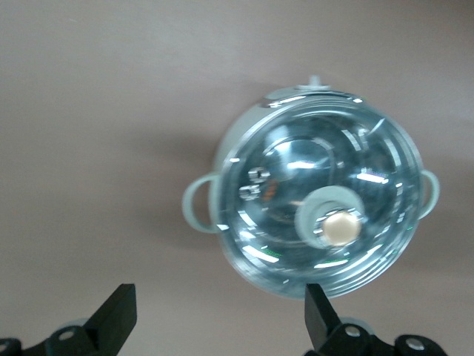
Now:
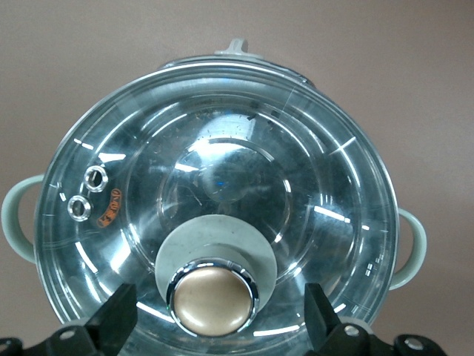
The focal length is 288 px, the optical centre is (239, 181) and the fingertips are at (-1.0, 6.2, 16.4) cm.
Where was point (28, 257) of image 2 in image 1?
[209, 231]
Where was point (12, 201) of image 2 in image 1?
[192, 195]
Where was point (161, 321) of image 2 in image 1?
[297, 259]
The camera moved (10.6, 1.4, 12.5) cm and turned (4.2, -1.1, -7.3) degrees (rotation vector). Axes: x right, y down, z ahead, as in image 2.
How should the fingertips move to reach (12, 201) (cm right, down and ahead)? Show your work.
Same point in image 1: (192, 195)
Lens distortion: small
Without the rotation = (192, 195) rotated by (-4.2, 1.1, 7.3) degrees = (195, 210)
Disparity in x = 195 − 12 = 183 px
Pixels from centre = 195 − 239 = -44 px
Depth = (focal length × move right − pixels from centre × move ahead) ÷ disparity = (288 × 10.6 − (-44) × 12.5) ÷ 183 = (3052.8 − (-550)) ÷ 183 = 3602.8 ÷ 183 = 19.7 cm
Right of the camera ≈ -15.7 cm
Down from the camera ≈ 1.4 cm
From the fingertips = (right, down, depth) − fingertips = (-15.7, 1.4, 19.7) − (-1.0, 6.2, 16.4) = (-14.7, -4.8, 3.3) cm
If I closed now, would that point be between the fingertips? no
